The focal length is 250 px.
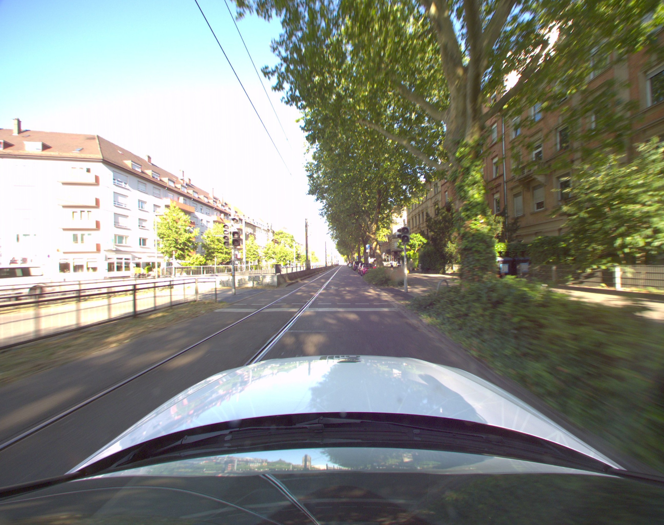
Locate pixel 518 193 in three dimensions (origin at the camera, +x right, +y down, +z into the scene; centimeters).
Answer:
(1607, -583, 2190)

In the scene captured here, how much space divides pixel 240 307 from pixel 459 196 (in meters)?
7.22

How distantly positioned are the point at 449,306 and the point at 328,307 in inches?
140

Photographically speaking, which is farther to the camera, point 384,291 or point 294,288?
point 294,288

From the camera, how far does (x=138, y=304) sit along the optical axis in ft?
27.7

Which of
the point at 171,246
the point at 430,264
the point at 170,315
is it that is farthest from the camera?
the point at 171,246

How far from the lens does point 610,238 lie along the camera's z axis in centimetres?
860

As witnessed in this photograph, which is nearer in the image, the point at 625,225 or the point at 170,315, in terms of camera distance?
the point at 170,315

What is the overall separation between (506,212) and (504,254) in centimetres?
871

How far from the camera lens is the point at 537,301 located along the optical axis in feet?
12.4

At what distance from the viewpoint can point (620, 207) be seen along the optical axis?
27.7ft

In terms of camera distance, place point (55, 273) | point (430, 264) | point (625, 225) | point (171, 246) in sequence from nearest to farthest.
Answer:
point (625, 225) → point (55, 273) → point (430, 264) → point (171, 246)

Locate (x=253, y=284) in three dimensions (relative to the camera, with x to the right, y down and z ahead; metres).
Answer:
(-5.47, 1.49, 16.36)

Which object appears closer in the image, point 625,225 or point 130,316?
point 130,316

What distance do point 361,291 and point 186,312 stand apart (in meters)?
7.76

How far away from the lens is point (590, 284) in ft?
34.5

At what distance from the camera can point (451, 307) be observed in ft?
17.7

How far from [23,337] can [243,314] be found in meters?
3.86

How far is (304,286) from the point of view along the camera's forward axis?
1545 centimetres

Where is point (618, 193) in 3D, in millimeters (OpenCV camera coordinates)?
(9435, -2222, 8332)

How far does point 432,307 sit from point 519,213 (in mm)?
21491

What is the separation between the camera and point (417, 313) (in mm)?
6494

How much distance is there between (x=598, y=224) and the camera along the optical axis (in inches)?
335
